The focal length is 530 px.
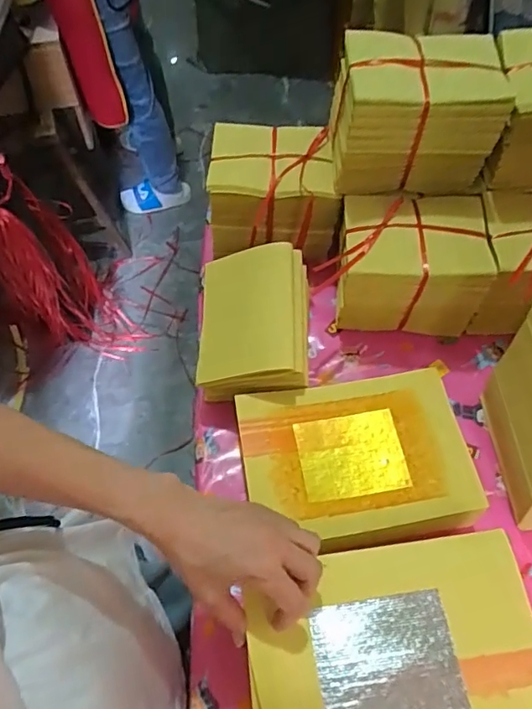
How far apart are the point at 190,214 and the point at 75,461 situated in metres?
1.555

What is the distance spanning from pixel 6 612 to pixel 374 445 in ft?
1.179

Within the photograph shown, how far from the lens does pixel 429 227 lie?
602 mm

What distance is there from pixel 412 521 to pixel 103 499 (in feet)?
0.988

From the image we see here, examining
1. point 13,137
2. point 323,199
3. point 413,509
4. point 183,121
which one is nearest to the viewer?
point 413,509

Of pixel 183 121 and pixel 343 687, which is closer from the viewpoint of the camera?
pixel 343 687

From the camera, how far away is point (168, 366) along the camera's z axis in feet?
5.004

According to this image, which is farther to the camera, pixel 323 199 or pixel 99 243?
pixel 99 243

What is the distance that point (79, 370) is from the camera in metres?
1.536

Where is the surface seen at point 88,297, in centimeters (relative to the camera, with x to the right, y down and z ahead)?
(-51.9, -16.8, 154.7)

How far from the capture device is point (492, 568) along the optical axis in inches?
17.23

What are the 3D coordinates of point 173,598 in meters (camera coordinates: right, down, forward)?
(-0.117, 0.309, 0.668)

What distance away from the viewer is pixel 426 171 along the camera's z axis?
60.7cm

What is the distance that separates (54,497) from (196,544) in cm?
10.5

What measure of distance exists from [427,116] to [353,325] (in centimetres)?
25.3

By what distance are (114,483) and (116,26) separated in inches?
49.21

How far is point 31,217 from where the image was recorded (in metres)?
1.232

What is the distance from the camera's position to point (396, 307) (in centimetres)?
62.9

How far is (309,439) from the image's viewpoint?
0.558 m

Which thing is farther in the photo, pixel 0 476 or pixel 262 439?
pixel 262 439

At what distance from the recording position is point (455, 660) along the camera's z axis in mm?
408

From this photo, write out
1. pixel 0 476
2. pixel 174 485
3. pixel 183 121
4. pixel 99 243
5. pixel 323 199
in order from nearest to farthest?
pixel 0 476 < pixel 174 485 < pixel 323 199 < pixel 99 243 < pixel 183 121

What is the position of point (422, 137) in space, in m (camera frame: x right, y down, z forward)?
(0.166, -0.230, 0.562)
